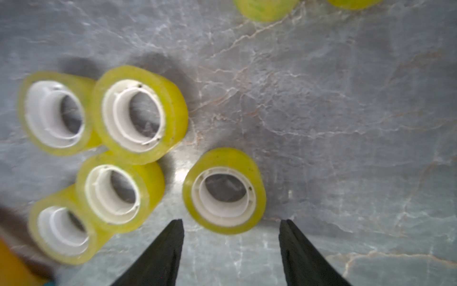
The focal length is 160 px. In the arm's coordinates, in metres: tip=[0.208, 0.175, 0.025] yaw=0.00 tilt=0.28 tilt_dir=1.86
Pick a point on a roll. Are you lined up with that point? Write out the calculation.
Roll: at (226, 217)
Going straight down, the gripper lands at: (230, 229)
Gap right in the picture ≈ -0.003 m
Gap up in the picture ≈ 0.004 m
Picture right, in the arm's axes = (cos(yaw), sin(yaw)) = (cos(0.00), sin(0.00)) = (1.000, 0.000)
Picture up, in the arm's axes = (-sin(yaw), cos(yaw)) = (0.000, 1.000)
Move = gap right × picture right + gap up × picture up = -0.003 × (1.000, 0.000) + 0.004 × (0.000, 1.000) = (-0.003, 0.004) m
Target = tip + move = (0.208, 0.175) + (-0.003, 0.004) = (0.205, 0.179) m
Length of the move = √((-0.003)² + 0.004²) = 0.005 m
Lined up (within 0.02 m)? 0.005 < 0.02, so yes
